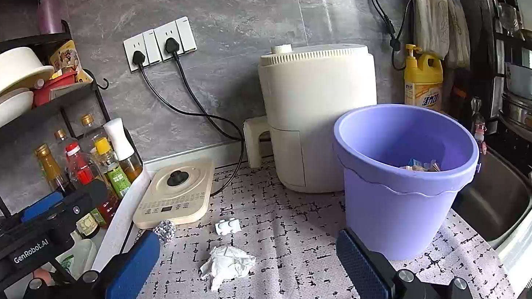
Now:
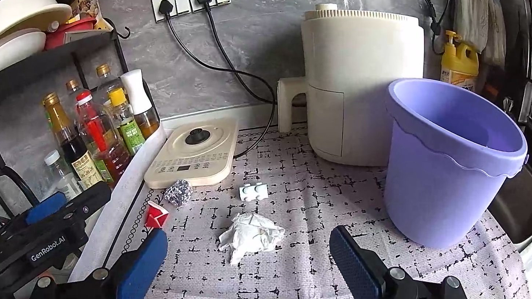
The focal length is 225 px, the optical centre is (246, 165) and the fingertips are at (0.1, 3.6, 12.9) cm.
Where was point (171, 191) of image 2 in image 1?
[157, 230]
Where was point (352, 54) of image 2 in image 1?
[305, 94]
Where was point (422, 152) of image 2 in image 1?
[363, 183]
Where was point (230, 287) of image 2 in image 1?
out of view
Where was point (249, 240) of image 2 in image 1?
[225, 269]
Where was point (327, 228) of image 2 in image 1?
[294, 253]
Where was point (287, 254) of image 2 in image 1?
[259, 279]
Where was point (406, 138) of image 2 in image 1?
[348, 171]
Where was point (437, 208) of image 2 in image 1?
[391, 227]
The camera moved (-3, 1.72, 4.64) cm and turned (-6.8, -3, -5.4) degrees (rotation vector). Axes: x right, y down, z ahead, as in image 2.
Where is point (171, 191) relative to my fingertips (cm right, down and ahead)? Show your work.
Same point in image 1: (157, 230)
Lens distortion: small
Without the rotation = (157, 230) rotated by (6.8, 3, 5.4) degrees = (168, 193)
Shift in x = 168 - 171 = -3 px, too small to triangulate
Estimated depth ~ 33.7 cm
Right of the camera ~ -11.8 cm
Down from the camera ~ 4.0 cm
Offset = (right, down, depth) - fingertips = (-11.8, 4.0, 33.7) - (0.1, 3.6, 12.9) = (-11.9, 0.4, 20.8) cm
If I closed now, would that point be between the fingertips? no
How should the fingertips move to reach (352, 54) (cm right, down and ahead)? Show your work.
Same point in image 1: (305, 94)
Lens distortion: too large to triangulate
Estimated depth ~ 24.9 cm
Right of the camera ~ 14.1 cm
Down from the camera ~ -14.8 cm
Offset = (right, down, depth) - fingertips = (14.1, -14.8, 24.9) - (0.1, 3.6, 12.9) = (14.0, -18.4, 12.0) cm
If I closed now, would that point be between the fingertips? no
